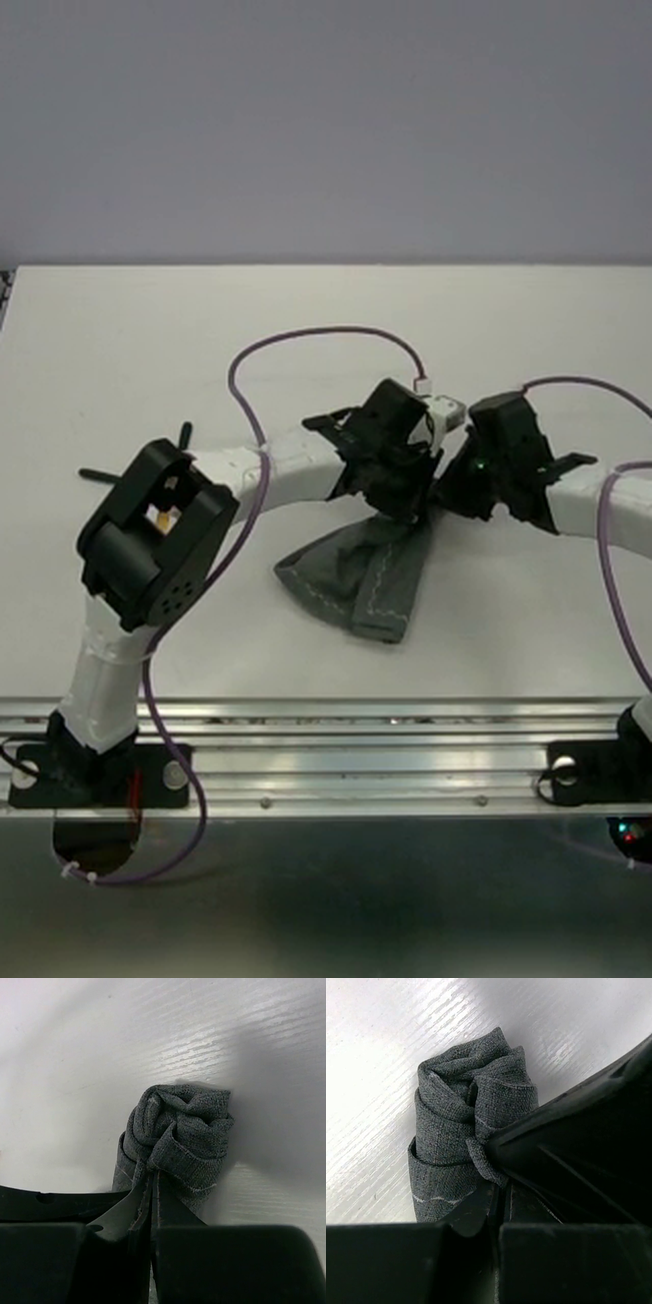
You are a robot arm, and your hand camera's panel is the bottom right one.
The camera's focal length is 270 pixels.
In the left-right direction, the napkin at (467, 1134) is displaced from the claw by 2 cm to the left.
